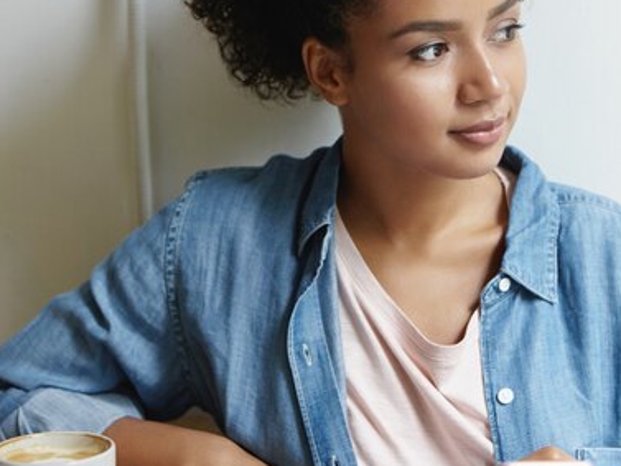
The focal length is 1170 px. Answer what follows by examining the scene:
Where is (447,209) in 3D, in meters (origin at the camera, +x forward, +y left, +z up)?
(1.15, -0.13, 0.02)

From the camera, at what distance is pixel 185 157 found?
54.8 inches

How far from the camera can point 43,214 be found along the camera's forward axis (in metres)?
1.44

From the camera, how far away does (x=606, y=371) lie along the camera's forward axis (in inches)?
42.4

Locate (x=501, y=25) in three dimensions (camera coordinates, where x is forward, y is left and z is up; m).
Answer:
(1.04, -0.17, 0.19)

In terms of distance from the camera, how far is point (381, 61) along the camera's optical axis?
1.04 metres

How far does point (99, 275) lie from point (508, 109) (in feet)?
1.43

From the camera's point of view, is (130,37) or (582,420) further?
(130,37)

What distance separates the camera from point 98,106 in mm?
1399

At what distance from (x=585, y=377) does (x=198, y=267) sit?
0.38m

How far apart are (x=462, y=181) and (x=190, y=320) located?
0.30 m

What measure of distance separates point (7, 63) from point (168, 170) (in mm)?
235

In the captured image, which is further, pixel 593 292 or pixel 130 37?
pixel 130 37

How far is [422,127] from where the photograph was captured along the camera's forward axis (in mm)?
1023

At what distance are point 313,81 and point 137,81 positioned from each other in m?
0.31

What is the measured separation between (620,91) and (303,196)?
35 centimetres

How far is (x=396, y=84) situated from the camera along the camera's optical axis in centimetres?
102

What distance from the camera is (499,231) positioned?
115 centimetres

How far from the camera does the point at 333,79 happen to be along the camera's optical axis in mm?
1113

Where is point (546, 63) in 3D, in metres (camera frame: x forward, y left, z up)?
(1.22, -0.25, 0.18)

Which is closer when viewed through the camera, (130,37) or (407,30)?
(407,30)
